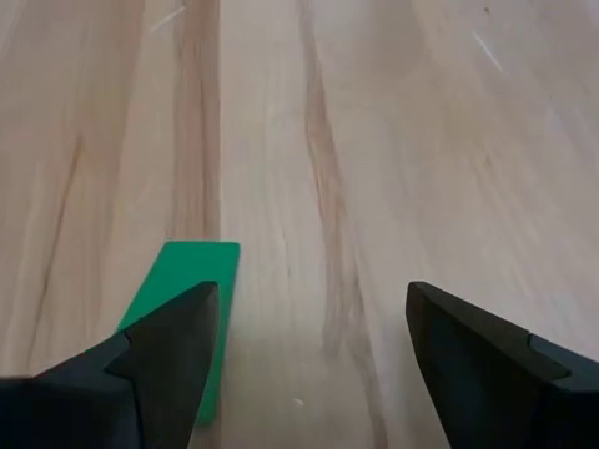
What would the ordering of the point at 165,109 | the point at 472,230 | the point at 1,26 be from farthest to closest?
the point at 1,26, the point at 165,109, the point at 472,230

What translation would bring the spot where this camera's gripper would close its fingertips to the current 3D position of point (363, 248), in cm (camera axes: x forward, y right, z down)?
(2.8, 1.8, -1.1)

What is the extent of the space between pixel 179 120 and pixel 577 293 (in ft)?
0.529

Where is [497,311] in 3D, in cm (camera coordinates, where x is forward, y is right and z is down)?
(12.1, 5.7, 2.5)

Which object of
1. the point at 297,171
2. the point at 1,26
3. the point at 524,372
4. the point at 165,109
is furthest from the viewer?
the point at 1,26

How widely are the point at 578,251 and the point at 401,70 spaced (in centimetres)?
9.5

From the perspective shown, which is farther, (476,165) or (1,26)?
(1,26)

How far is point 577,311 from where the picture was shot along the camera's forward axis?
11.8cm

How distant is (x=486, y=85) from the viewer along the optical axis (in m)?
0.161

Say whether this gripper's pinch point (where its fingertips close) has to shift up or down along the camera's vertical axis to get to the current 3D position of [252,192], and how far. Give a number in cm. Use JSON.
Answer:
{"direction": "up", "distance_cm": 3.1}

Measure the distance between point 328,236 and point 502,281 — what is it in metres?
0.055

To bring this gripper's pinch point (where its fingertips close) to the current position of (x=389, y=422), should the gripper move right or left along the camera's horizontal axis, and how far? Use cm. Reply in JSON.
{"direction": "right", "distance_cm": 2.1}

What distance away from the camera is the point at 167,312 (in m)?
0.083

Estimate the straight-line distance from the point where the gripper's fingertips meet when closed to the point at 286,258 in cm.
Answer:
3.2

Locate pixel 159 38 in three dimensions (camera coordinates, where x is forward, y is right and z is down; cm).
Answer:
(21.3, -7.5, -10.0)

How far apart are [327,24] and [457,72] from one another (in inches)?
2.62

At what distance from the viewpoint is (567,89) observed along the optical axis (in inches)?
6.07

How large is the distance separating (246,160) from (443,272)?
0.085 m

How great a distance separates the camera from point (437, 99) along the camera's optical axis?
0.531 ft

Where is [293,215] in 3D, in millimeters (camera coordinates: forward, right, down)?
(148, -2, -3)

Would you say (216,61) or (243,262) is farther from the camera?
(216,61)

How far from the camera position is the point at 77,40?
0.225 metres

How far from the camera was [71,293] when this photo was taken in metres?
0.147

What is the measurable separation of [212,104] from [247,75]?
2.2cm

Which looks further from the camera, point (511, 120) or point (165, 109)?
point (165, 109)

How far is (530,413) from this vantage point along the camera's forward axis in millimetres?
64

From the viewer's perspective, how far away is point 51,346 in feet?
0.453
